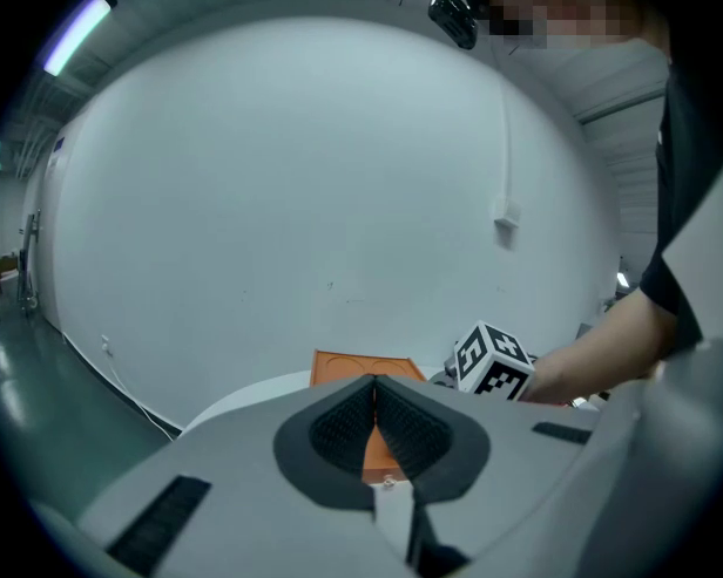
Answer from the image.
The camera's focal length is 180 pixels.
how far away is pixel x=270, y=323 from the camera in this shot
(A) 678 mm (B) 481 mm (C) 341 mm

(B) 481 mm

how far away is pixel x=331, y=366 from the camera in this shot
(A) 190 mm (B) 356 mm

(B) 356 mm

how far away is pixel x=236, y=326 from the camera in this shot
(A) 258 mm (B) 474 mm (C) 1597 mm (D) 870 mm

(B) 474 mm

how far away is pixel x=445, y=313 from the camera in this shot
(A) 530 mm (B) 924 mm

(A) 530 mm

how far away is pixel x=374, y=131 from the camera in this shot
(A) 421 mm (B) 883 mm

(A) 421 mm

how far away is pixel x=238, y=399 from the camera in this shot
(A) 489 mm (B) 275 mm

(B) 275 mm

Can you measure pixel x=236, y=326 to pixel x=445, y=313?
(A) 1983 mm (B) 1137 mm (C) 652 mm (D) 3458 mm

(C) 652 mm

